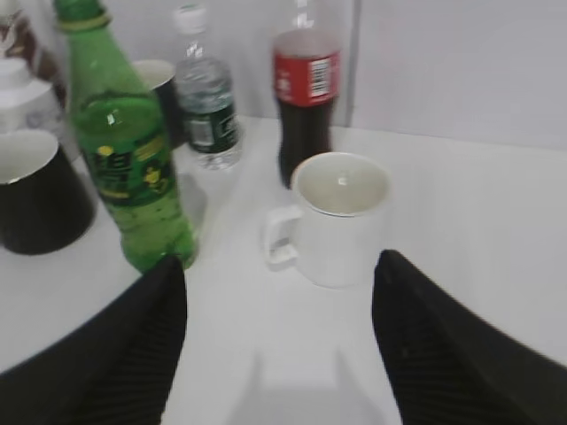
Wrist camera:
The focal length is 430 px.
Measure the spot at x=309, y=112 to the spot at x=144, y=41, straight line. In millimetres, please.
About 294 mm.
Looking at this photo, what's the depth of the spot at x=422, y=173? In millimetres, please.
About 478 mm.
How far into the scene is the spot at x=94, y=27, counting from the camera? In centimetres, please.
About 26 cm.
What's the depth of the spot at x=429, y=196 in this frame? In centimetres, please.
About 45 cm.
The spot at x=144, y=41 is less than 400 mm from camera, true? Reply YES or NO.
NO.
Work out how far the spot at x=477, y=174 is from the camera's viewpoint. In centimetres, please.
About 47 cm.
